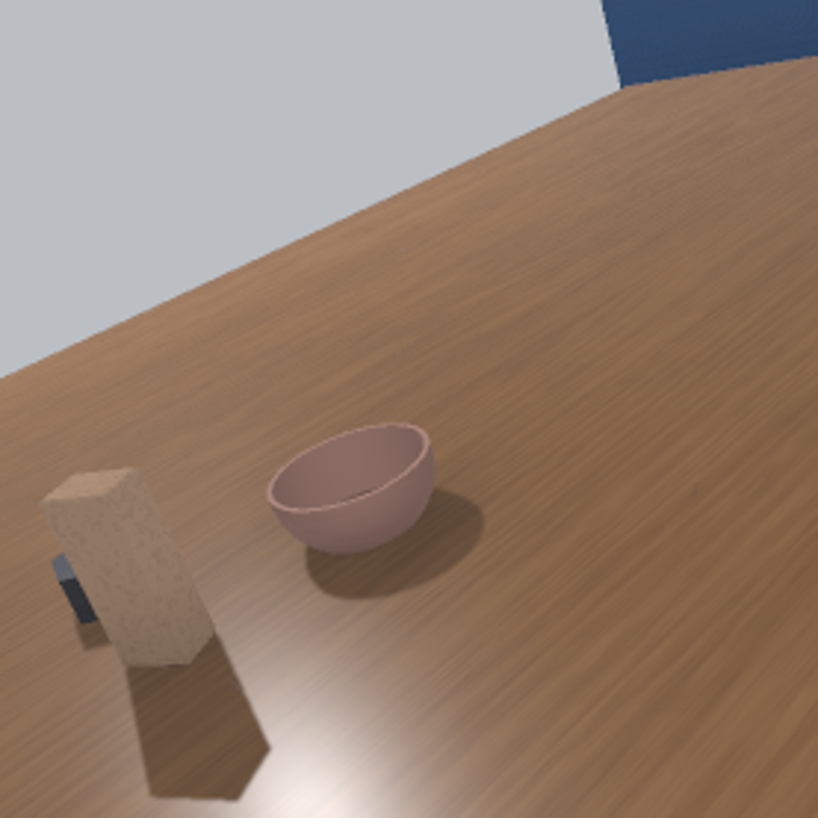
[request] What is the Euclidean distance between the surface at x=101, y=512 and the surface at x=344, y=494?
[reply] 11.6 cm
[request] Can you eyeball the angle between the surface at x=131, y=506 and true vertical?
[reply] 0 degrees
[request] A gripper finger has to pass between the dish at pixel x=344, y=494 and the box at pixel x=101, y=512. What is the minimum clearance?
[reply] 4.0 cm
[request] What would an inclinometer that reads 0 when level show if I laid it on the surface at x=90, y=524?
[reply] 90 degrees
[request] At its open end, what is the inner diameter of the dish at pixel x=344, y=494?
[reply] 6.1 cm
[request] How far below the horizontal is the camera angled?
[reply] 22 degrees
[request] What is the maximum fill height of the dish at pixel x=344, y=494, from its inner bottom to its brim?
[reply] 2.3 cm
